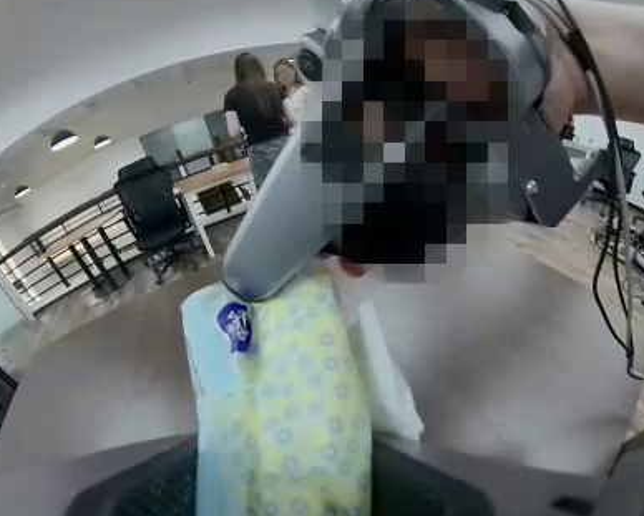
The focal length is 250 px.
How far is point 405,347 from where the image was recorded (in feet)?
1.067

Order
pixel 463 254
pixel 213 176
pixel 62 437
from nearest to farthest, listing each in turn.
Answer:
1. pixel 62 437
2. pixel 463 254
3. pixel 213 176

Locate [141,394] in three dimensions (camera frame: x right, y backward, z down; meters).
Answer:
(-0.279, -0.289, 0.203)

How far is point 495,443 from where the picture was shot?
0.193m

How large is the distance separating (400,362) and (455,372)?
70 mm

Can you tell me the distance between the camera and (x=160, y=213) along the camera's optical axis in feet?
6.991

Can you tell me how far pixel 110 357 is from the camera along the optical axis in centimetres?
36.5

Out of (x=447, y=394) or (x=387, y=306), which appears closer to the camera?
(x=447, y=394)

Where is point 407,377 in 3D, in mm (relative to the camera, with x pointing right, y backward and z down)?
(109, -282, 141)

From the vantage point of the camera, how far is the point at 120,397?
0.928ft

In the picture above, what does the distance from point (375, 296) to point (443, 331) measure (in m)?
0.127

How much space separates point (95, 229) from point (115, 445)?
8.835ft

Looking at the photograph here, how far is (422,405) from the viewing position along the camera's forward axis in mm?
245

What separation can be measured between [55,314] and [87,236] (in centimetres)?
124.8

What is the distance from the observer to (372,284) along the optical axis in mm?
461

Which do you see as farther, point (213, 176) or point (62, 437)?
point (213, 176)

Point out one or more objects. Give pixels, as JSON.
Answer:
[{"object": "packet", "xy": [284, 427]}]

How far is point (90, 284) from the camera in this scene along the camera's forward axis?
245.7cm
